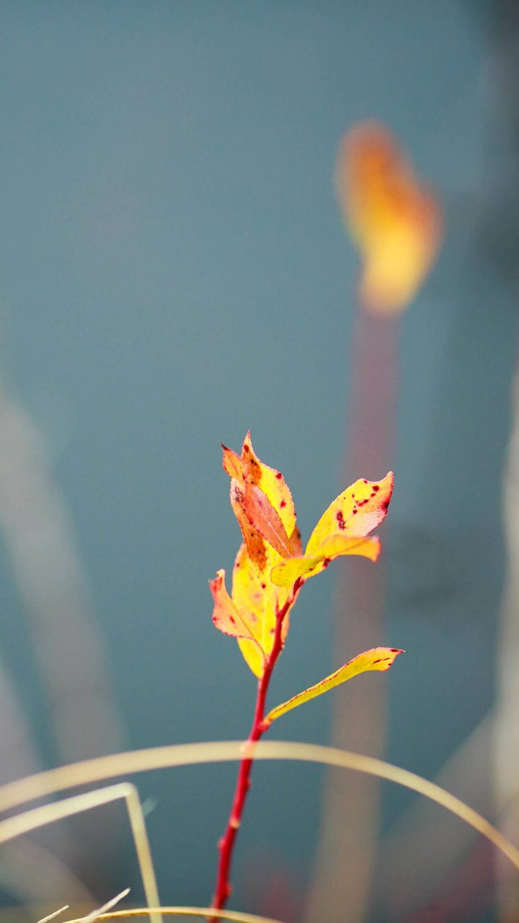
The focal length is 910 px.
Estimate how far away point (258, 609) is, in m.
0.243
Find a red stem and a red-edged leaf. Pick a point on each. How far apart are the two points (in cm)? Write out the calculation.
Red stem: at (246, 765), depth ≈ 21.6 cm
Red-edged leaf: at (340, 676), depth ≈ 21.4 cm
Gap across the image ≈ 3.1 cm
Depth gap = 21.6 − 21.4 = 0.2 cm
Total distance = √(gap across the image² + depth gap²) = √(3.1² + 0.2²) = 3.1 cm
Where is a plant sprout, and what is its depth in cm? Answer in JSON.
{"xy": [280, 592], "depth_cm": 22.8}
